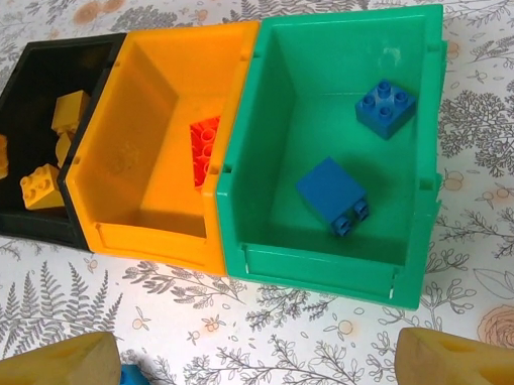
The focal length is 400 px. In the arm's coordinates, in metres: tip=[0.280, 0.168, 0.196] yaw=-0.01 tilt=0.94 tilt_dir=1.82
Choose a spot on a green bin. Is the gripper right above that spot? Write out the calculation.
Green bin: at (330, 259)
Going straight down, the gripper lands at: (350, 375)
Offset right in the picture ≈ 0.001 m
Offset up in the picture ≈ 0.062 m
Picture right, in the arm's axes = (cos(yaw), sin(yaw)) = (cos(-0.01), sin(-0.01)) = (1.000, -0.010)
Picture up, in the arm's axes = (-sin(yaw), cos(yaw)) = (0.010, 1.000)
Move = offset right × picture right + offset up × picture up = 0.001 × (1.000, -0.010) + 0.062 × (0.010, 1.000) = (0.002, 0.062) m
Goal = tip + move = (0.280, 0.168) + (0.002, 0.062) = (0.282, 0.230) m
Length of the move = √(0.002² + 0.062²) = 0.062 m
Lined up (within 0.02 m)? 0.062 ≥ 0.02, so no
